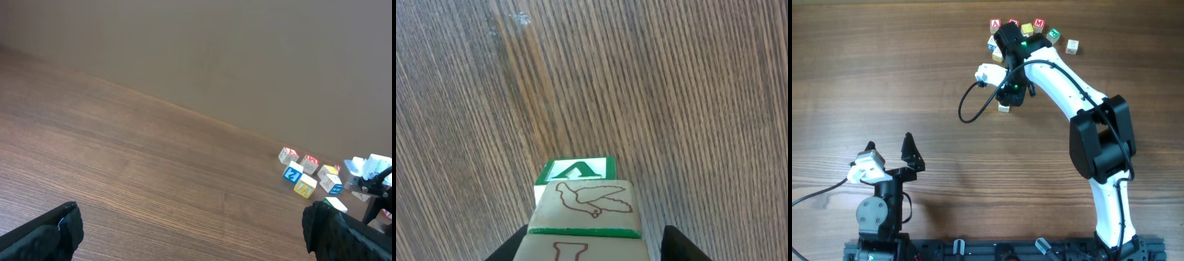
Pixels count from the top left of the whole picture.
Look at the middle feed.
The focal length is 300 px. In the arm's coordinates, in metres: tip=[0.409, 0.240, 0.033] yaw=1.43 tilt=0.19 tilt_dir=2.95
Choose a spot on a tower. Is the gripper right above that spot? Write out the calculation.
Tower: pixel (585, 241)
Where the gripper would land: (599, 184)
Offset right in the picture ≈ -0.004 m
Offset up in the picture ≈ 0.011 m, after correcting for the viewing angle (in raw pixels, the point is below the landing spot)
Picture right, in the arm's axes = (cos(yaw), sin(yaw)) = (cos(1.43), sin(1.43)) = (0.140, 0.990)
Picture up, in the arm's axes = (-sin(yaw), cos(yaw)) = (-0.990, 0.140)
Move = offset right × picture right + offset up × picture up = -0.004 × (0.140, 0.990) + 0.011 × (-0.990, 0.140) = (-0.011, -0.002) m
Goal = tip + move = (0.409, 0.240) + (-0.011, -0.002) = (0.398, 0.238) m
Distance to move = √((-0.011)² + (-0.002)²) = 0.011 m
Lined up (within 0.02 m)? 0.011 < 0.02, so yes
